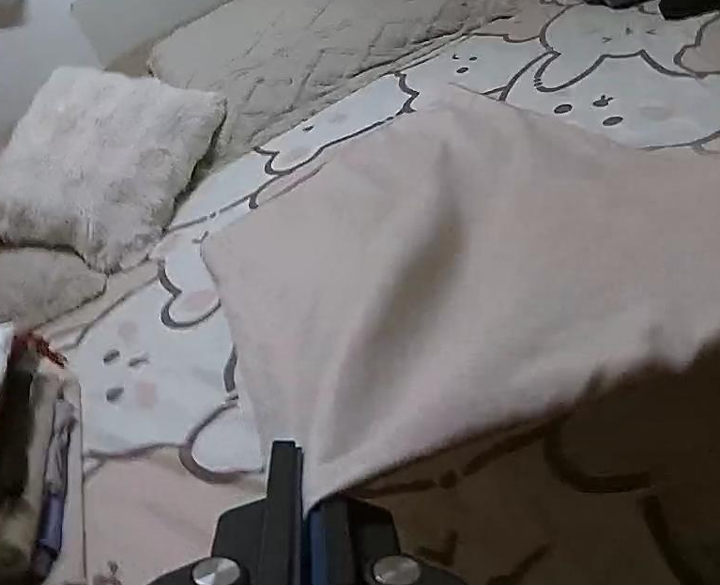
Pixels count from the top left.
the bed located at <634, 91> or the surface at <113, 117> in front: The bed located at <634, 91>.
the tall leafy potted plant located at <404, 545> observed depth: No tall leafy potted plant in view.
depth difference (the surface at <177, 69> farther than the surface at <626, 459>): 731 millimetres.
